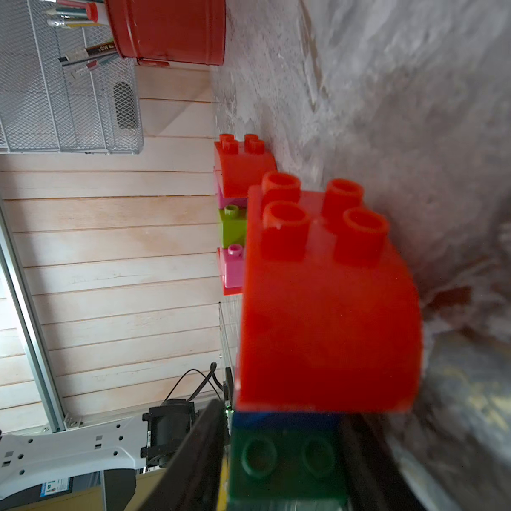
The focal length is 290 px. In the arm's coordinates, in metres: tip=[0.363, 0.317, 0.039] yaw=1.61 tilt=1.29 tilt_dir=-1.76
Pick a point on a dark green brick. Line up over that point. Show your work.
Dark green brick: pixel (288, 460)
Going straight down, the gripper lands at: (350, 399)
Error right in the picture ≈ 0.022 m, after correcting for the viewing angle (in raw pixels, the point is left of the landing spot)
Error up in the picture ≈ 0.008 m, after correcting for the viewing angle (in raw pixels, the point is below the landing spot)
Picture right, in the arm's axes = (cos(yaw), sin(yaw)) = (cos(1.61), sin(1.61)) = (-0.039, 0.999)
Picture up, in the arm's axes = (-sin(yaw), cos(yaw)) = (-0.999, -0.039)
Move = error right × picture right + error up × picture up = 0.022 × (-0.039, 0.999) + 0.008 × (-0.999, -0.039) = (-0.009, 0.022) m
New position = tip + move = (0.363, 0.317) + (-0.009, 0.022) = (0.354, 0.339) m
Distance to move = √((-0.009)² + 0.022²) = 0.024 m
Lined up before the move (within 0.02 m)? 0.024 ≥ 0.02, so no
